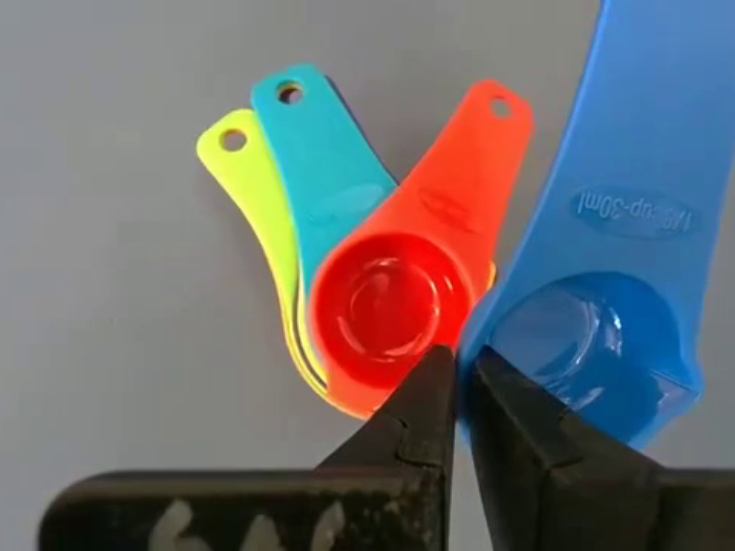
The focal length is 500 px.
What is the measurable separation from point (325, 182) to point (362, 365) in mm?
64

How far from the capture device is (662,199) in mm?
82

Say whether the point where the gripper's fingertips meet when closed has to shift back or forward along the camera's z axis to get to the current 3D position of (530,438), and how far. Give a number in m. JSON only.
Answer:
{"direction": "back", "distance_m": 0.045}

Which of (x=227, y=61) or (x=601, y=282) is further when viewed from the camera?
(x=227, y=61)

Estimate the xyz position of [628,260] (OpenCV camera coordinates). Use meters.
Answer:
(0.047, -0.003, 0.086)

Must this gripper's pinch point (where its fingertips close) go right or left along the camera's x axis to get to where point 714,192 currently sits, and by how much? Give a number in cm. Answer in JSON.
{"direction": "right", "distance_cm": 4.1}

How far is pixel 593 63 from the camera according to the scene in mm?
76

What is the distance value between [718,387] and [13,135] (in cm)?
38.0

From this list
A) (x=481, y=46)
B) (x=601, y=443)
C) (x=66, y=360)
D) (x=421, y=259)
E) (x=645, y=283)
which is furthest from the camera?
(x=481, y=46)

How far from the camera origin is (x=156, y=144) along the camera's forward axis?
0.756ft

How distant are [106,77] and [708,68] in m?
0.234

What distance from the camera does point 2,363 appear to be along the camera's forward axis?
0.221 meters

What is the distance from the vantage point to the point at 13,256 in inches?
8.74

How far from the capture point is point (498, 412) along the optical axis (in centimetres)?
7.3

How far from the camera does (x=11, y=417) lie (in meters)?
0.221

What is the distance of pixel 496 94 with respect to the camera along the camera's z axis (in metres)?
0.187

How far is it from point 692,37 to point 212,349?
0.211m

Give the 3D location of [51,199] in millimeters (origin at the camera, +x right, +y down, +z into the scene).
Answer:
(-134, -32, 224)

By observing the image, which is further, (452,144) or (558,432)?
(452,144)

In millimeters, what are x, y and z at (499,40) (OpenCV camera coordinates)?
(69, -123, 254)

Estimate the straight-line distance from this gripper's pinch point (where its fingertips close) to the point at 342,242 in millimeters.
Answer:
74

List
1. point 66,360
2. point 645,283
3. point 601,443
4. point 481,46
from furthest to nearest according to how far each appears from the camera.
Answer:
1. point 481,46
2. point 66,360
3. point 645,283
4. point 601,443

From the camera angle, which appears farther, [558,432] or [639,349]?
[639,349]

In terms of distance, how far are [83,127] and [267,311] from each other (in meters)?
0.112

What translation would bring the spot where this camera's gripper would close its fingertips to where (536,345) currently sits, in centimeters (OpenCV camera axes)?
(1.8, -0.4, 0.1)

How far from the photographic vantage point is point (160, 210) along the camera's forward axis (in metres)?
0.230

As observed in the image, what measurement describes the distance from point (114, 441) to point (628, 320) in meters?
0.217
